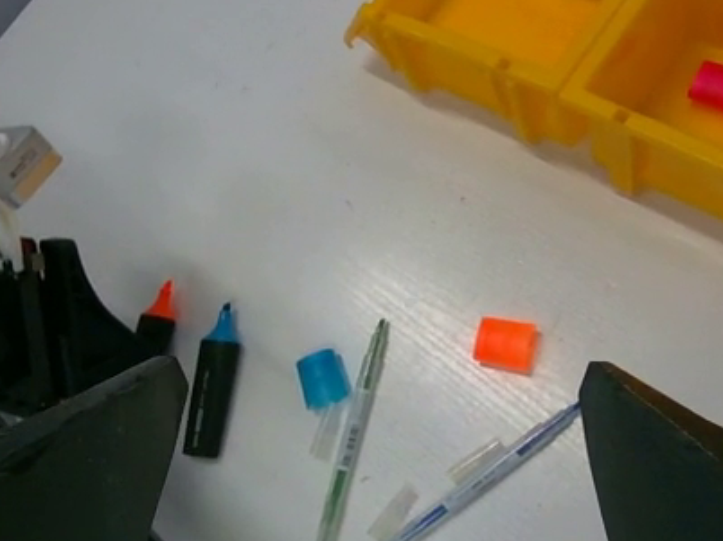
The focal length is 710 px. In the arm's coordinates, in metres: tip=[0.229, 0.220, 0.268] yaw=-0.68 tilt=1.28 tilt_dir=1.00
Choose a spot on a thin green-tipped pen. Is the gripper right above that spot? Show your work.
Thin green-tipped pen: at (373, 363)
Spot straight below the gripper: (556, 497)
Gap right in the picture ≈ -0.102 m
Gap up in the picture ≈ 0.080 m
Picture right, in the arm's axes = (cos(yaw), sin(yaw)) = (cos(-0.68), sin(-0.68)) = (0.778, -0.629)
Picture up, in the arm's axes = (-sin(yaw), cos(yaw)) = (0.629, 0.778)
Move = gap right × picture right + gap up × picture up = -0.102 × (0.778, -0.629) + 0.080 × (0.629, 0.778) = (-0.029, 0.126) m
Target = tip + move = (0.229, 0.220) + (-0.029, 0.126) = (0.200, 0.346) m
Distance to move = √((-0.029)² + 0.126²) = 0.129 m
Lined up (within 0.02 m)? 0.129 ≥ 0.02, so no
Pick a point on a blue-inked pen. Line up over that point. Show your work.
Blue-inked pen: at (544, 434)
Spot straight below the gripper: (556, 497)
Gap right in the picture ≈ -0.003 m
Gap up in the picture ≈ 0.032 m
Picture right, in the arm's axes = (cos(yaw), sin(yaw)) = (cos(-0.68), sin(-0.68)) = (0.778, -0.629)
Picture up, in the arm's axes = (-sin(yaw), cos(yaw)) = (0.629, 0.778)
Move = gap right × picture right + gap up × picture up = -0.003 × (0.778, -0.629) + 0.032 × (0.629, 0.778) = (0.018, 0.027) m
Target = tip + move = (0.229, 0.220) + (0.018, 0.027) = (0.247, 0.247) m
Distance to move = √(0.018² + 0.027²) = 0.032 m
Already lined up (within 0.02 m)? 0.032 ≥ 0.02, so no
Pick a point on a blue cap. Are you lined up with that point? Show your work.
Blue cap: at (324, 380)
Spot straight below the gripper: (556, 497)
Gap right in the picture ≈ -0.130 m
Gap up in the picture ≈ 0.071 m
Picture right, in the arm's axes = (cos(yaw), sin(yaw)) = (cos(-0.68), sin(-0.68)) = (0.778, -0.629)
Picture up, in the arm's axes = (-sin(yaw), cos(yaw)) = (0.629, 0.778)
Move = gap right × picture right + gap up × picture up = -0.130 × (0.778, -0.629) + 0.071 × (0.629, 0.778) = (-0.056, 0.137) m
Target = tip + move = (0.229, 0.220) + (-0.056, 0.137) = (0.173, 0.357) m
Distance to move = √((-0.056)² + 0.137²) = 0.148 m
Lined up (within 0.02 m)? 0.148 ≥ 0.02, so no
